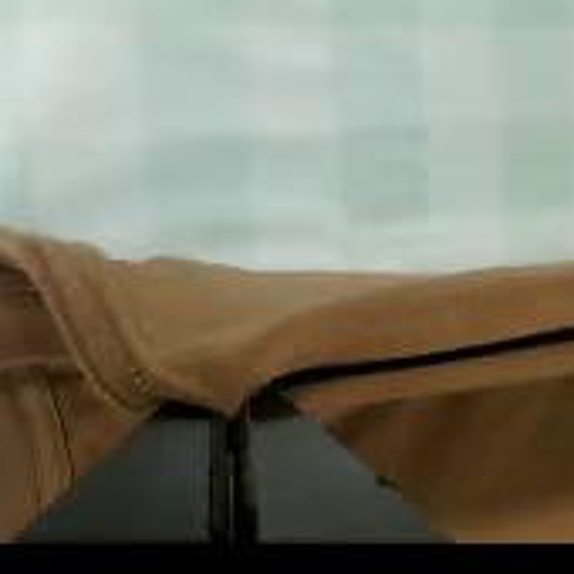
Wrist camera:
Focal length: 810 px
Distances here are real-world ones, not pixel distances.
Quick check: how far is the spot at pixel (498, 207) from the spot at pixel (261, 8)? Round it.
=> 13 cm
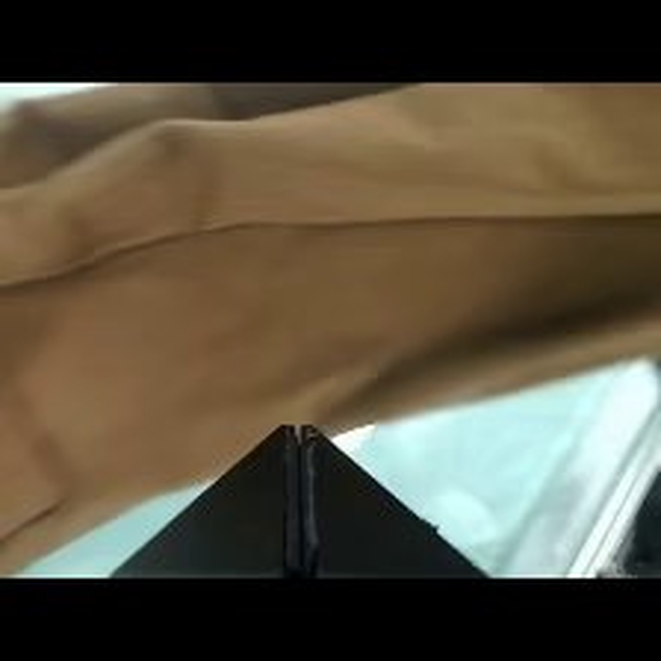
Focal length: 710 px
Quick check: how far is the spot at pixel (541, 488) from the spot at pixel (438, 482)? Round it.
=> 10 cm
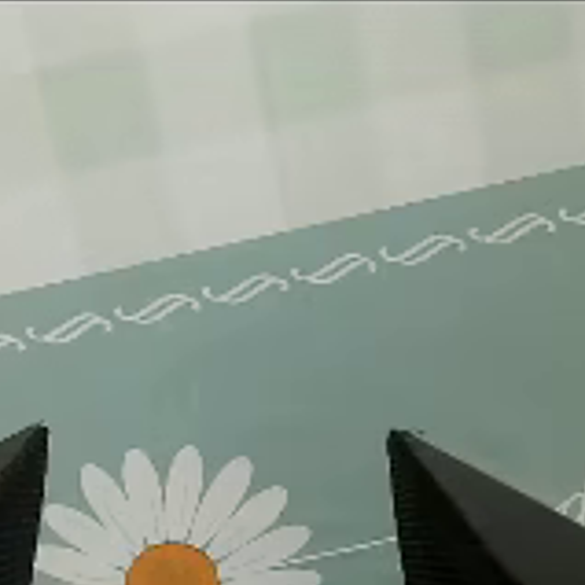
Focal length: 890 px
Quick check: how far is the spot at pixel (380, 171) from the spot at pixel (93, 513)? Round it.
=> 18 cm
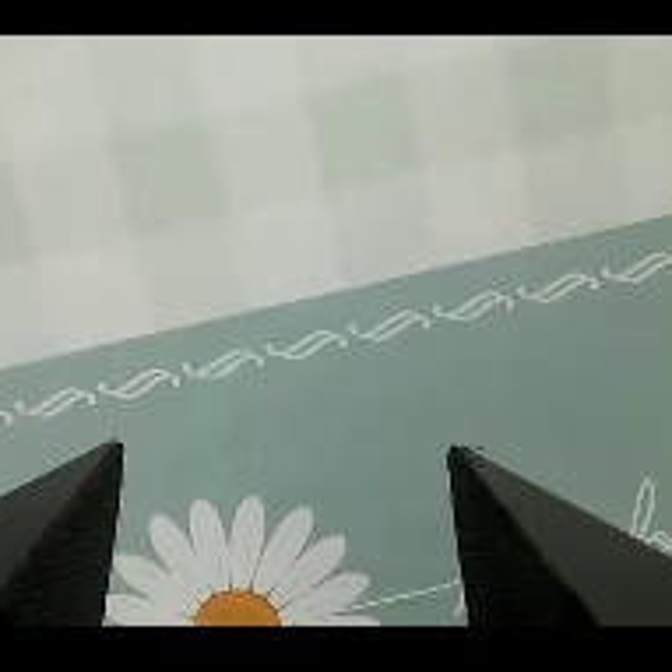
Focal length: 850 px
Quick check: how far is the spot at pixel (631, 202) from the spot at pixel (244, 283)? Round it.
=> 16 cm
